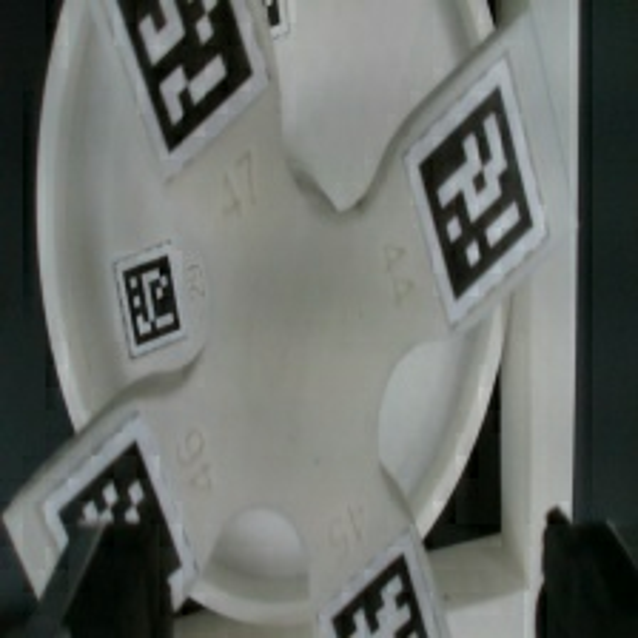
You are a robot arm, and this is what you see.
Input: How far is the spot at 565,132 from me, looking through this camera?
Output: 185 mm
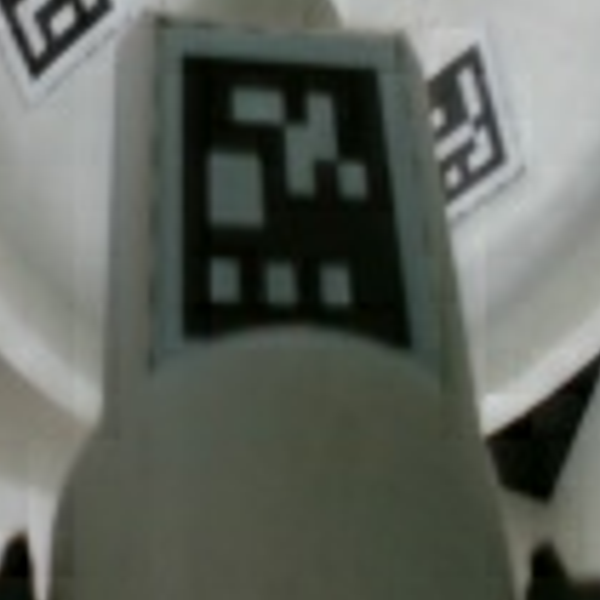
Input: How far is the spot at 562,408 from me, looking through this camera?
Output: 236 mm
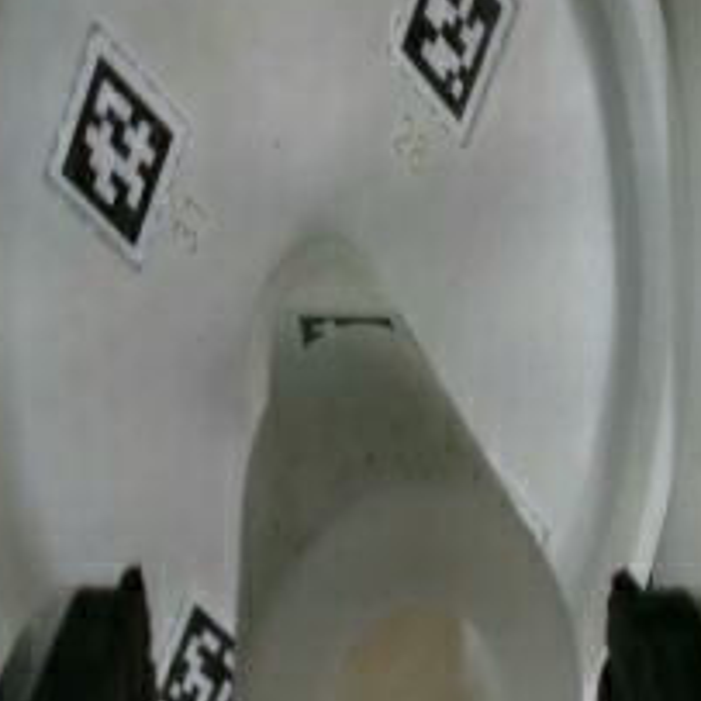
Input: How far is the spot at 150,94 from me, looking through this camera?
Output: 137 mm
